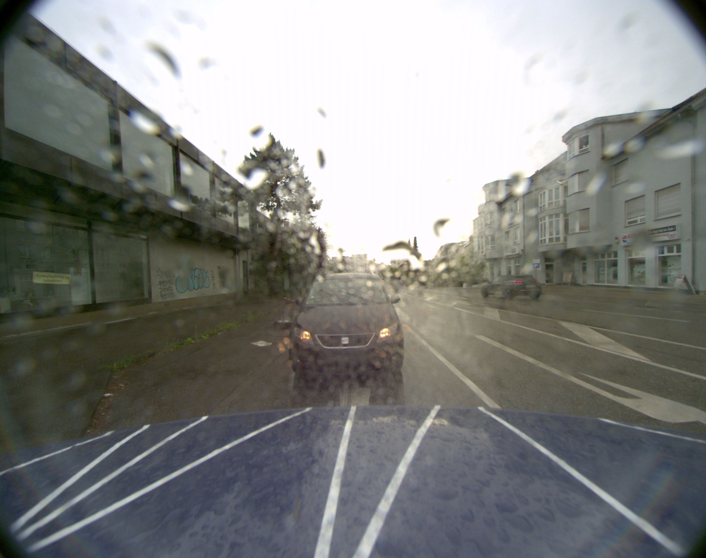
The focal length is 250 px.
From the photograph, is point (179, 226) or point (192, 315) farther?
point (192, 315)

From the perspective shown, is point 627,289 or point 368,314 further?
point 627,289

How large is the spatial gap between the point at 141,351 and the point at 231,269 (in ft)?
38.9

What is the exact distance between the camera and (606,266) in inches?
724

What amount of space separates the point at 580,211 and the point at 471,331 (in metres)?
18.7

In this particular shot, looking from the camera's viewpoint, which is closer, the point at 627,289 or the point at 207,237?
the point at 207,237

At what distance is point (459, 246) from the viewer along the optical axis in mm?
60484

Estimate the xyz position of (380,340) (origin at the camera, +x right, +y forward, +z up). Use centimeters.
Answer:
(36, 350, -83)

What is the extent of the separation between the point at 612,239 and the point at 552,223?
14.2 ft

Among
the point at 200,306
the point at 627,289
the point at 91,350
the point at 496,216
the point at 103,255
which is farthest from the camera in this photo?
the point at 496,216

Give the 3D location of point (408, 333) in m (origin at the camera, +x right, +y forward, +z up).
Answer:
(1.57, 7.26, -1.51)

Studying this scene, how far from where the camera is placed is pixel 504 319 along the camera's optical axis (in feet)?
29.8

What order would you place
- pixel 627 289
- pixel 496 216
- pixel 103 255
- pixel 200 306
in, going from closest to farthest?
pixel 103 255, pixel 200 306, pixel 627 289, pixel 496 216

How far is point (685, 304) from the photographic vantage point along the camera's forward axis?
10.5 m

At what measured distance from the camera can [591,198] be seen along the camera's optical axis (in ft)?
58.7

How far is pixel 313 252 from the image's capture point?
99.7 feet

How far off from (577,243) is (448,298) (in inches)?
416

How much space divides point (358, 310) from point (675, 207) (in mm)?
20292

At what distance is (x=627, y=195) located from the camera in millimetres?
16353

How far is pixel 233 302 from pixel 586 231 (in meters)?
25.3

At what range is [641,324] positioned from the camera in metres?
7.42

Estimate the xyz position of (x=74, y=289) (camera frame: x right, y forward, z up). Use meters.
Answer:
(-8.33, 7.38, -0.23)

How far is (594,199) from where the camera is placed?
17.8 metres
